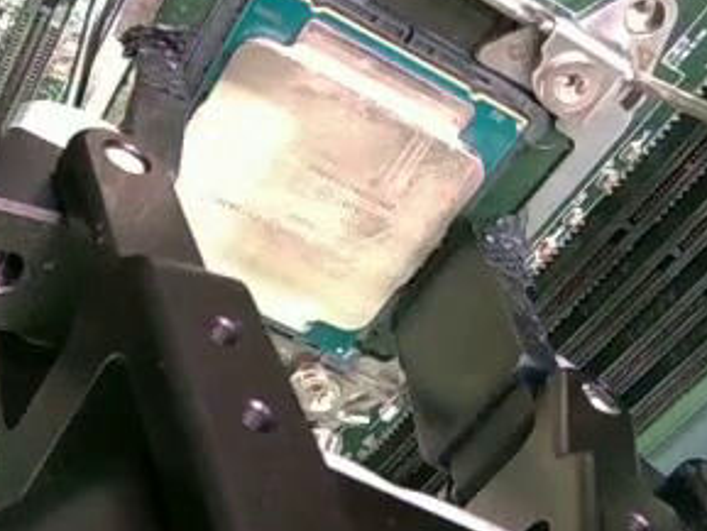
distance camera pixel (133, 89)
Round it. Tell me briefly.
Along the camera's viewing axis, pixel (133, 89) is 0.13 m out.

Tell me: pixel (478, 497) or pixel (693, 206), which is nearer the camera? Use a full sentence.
When pixel (478, 497) and pixel (693, 206) are compared by distance to the camera, the closer is pixel (478, 497).

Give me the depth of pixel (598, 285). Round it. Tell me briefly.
The camera depth at pixel (598, 285) is 0.17 m.

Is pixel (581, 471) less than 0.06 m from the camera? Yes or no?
no

